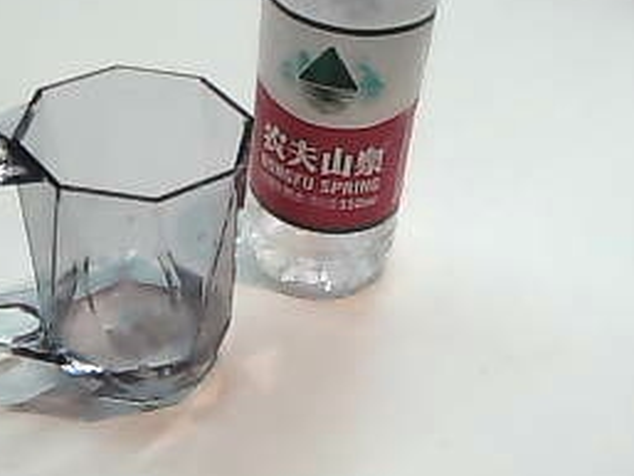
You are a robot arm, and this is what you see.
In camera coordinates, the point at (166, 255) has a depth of 36.2 cm.
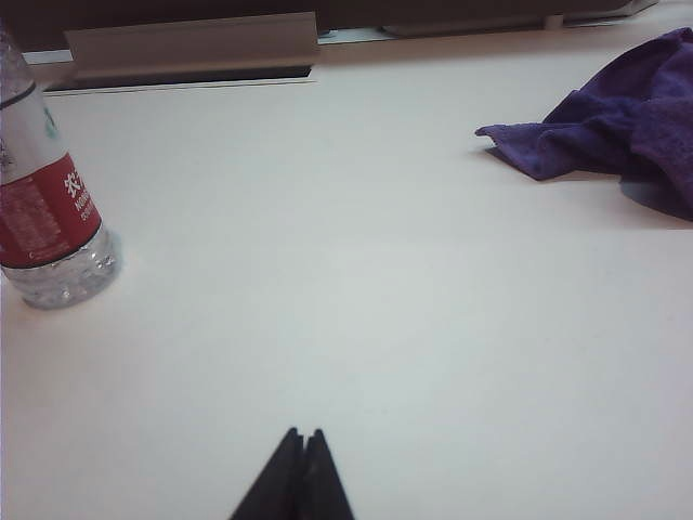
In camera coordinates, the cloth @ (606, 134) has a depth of 36.7 cm.
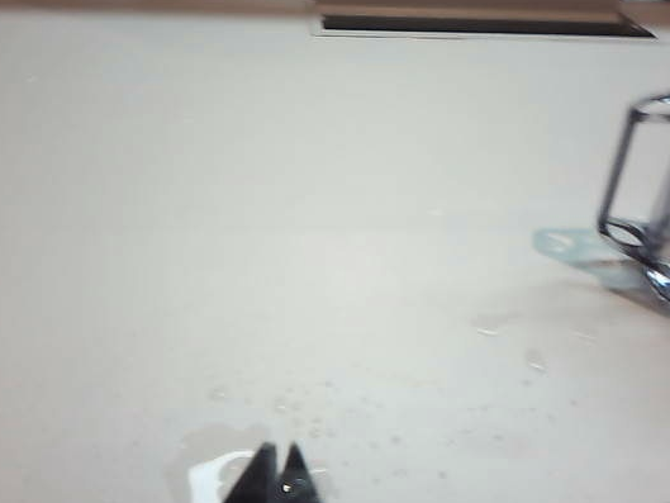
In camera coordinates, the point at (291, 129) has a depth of 43.2 cm.
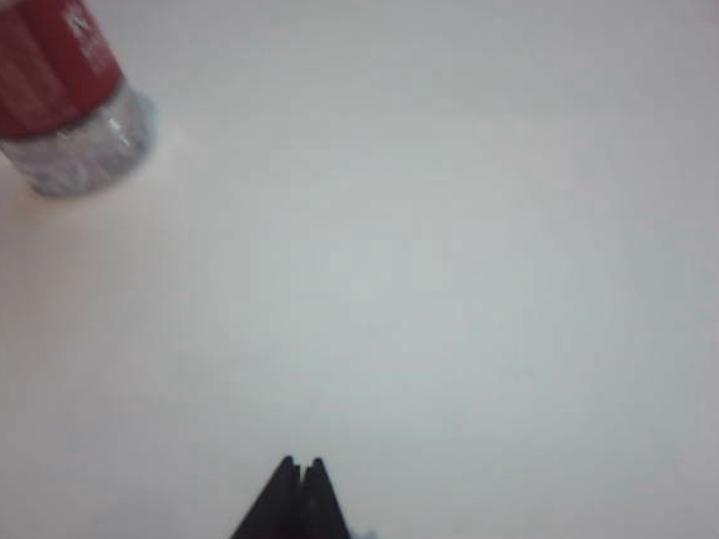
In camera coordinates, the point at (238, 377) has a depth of 18.9 cm.
